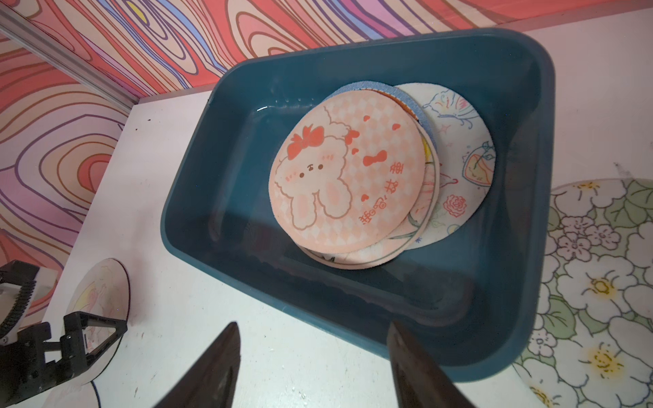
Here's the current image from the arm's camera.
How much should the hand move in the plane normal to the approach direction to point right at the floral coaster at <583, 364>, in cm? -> 19.1 to the right / 8.2 down
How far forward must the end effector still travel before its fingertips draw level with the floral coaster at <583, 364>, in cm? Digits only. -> 3.8
